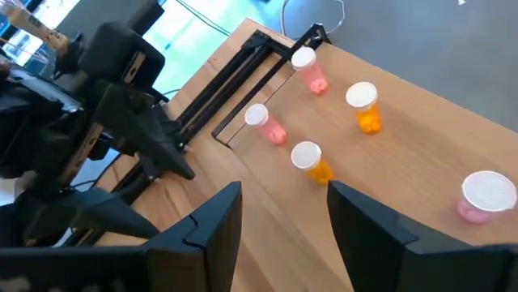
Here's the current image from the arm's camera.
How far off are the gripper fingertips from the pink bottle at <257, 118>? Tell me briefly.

About 0.178m straight-line.

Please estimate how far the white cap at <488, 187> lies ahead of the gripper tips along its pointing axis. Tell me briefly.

Something like 0.048m.

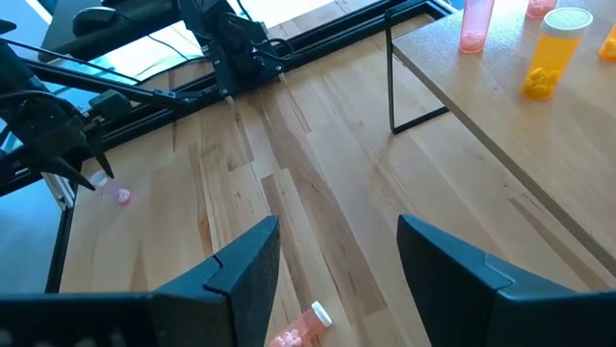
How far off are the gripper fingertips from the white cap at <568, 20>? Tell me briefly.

About 0.218m straight-line.

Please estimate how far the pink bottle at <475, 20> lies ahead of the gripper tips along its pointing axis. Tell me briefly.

Something like 0.208m.

